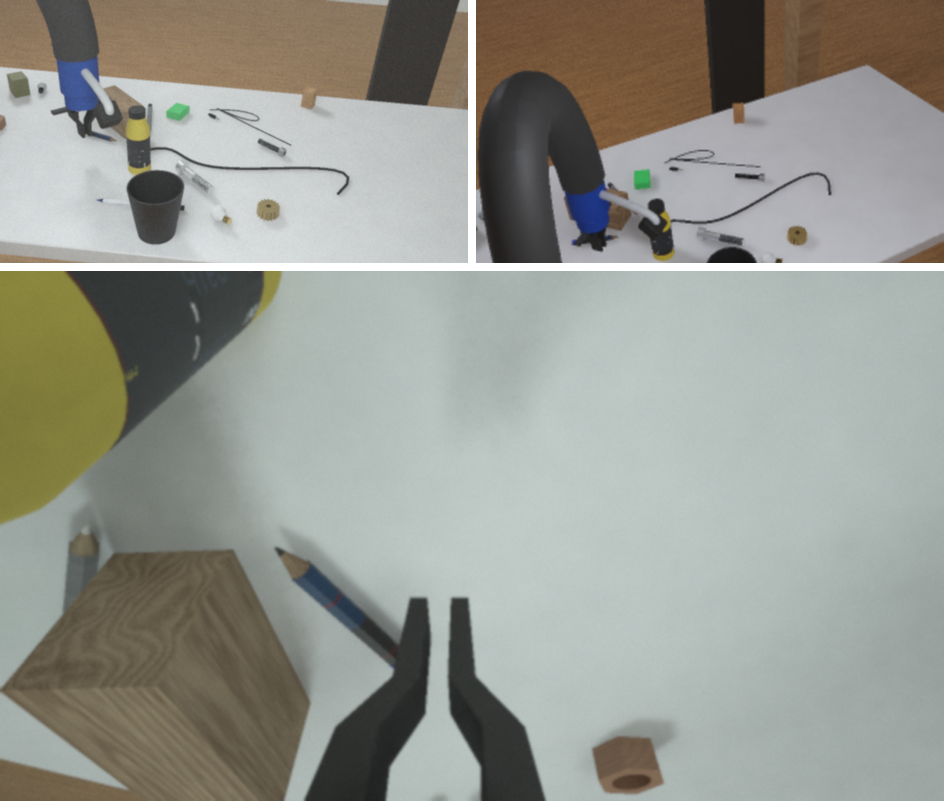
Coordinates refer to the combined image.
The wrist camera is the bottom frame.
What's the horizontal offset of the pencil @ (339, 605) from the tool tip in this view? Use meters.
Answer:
0.046 m to the left
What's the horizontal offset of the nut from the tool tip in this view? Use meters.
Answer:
0.104 m to the right
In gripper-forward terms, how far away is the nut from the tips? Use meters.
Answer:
Roughly 0.028 m
